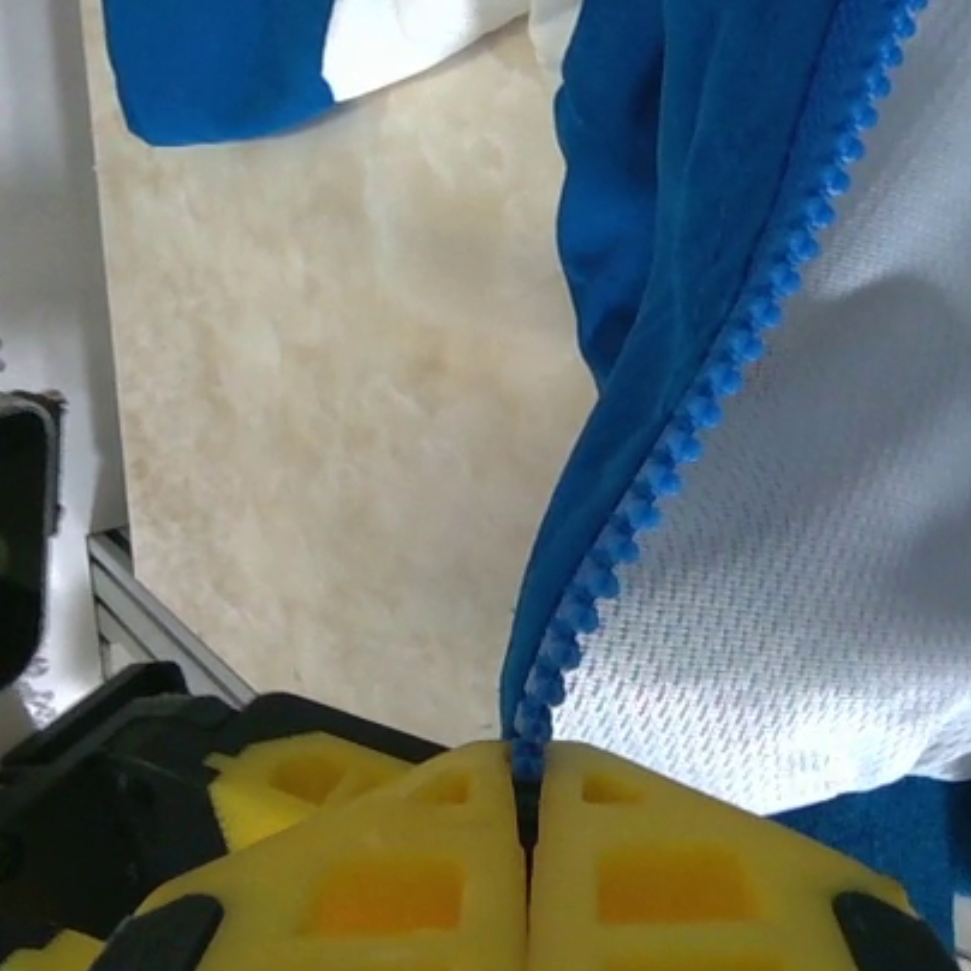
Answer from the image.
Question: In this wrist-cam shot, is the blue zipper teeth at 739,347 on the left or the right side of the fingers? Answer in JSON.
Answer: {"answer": "right"}

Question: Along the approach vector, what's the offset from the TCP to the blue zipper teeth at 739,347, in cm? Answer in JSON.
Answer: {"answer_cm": 1.6}

